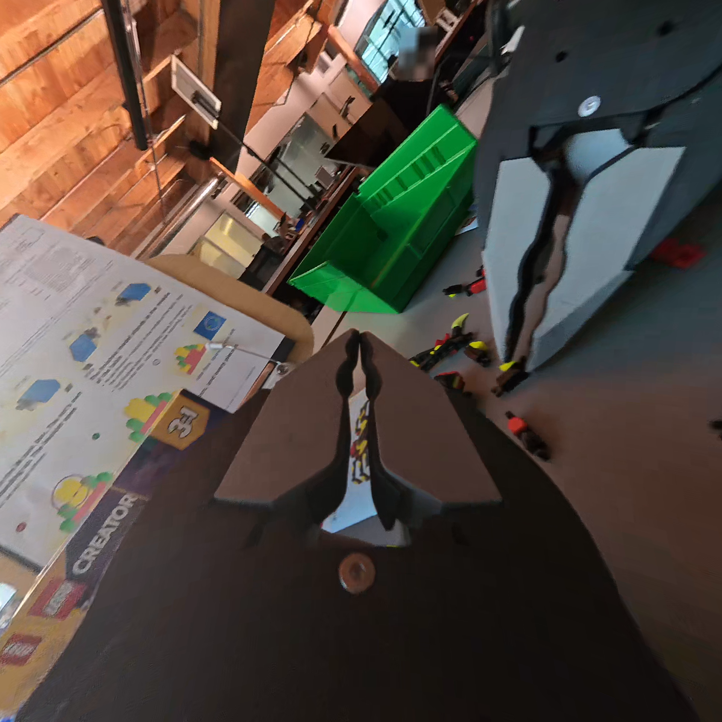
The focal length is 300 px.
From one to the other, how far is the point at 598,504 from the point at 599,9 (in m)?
0.178

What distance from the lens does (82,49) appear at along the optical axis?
3.091m

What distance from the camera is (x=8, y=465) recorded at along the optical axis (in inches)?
11.02

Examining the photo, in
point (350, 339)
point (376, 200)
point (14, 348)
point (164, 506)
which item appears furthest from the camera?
point (376, 200)

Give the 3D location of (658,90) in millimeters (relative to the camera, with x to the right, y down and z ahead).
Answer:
(99, -90, 101)

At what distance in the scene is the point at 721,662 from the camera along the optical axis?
78 mm

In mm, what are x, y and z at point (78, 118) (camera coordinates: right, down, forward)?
(-3141, -2690, 3362)

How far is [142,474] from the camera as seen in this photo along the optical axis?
8.33 inches

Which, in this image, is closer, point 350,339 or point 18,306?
point 350,339

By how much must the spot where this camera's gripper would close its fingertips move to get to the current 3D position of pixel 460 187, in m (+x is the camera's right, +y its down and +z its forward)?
(0.108, -0.172, 0.174)

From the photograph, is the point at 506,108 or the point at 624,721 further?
the point at 506,108

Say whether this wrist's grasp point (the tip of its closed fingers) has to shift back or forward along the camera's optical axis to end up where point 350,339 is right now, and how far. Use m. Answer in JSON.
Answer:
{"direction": "back", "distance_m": 0.031}

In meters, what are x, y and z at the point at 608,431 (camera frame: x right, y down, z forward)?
(0.103, 0.029, 0.126)

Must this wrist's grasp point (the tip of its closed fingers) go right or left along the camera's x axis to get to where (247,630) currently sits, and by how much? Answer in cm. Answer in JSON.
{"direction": "left", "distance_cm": 1.6}

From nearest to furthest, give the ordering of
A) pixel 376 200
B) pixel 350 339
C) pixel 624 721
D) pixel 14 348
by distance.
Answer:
1. pixel 624 721
2. pixel 350 339
3. pixel 14 348
4. pixel 376 200

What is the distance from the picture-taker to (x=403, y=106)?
775 mm

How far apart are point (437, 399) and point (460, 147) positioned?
36.7 cm

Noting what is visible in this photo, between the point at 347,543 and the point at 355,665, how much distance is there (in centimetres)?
18.0

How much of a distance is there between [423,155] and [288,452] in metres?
0.431

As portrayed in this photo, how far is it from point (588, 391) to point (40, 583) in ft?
1.067

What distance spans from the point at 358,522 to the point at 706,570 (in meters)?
0.160

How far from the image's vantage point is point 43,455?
11.24 inches

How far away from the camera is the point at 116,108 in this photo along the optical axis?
391.7cm

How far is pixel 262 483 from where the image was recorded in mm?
68

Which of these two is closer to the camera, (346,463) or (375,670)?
(375,670)

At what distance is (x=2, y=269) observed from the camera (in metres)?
0.381

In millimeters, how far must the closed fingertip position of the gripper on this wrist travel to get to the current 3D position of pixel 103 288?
366
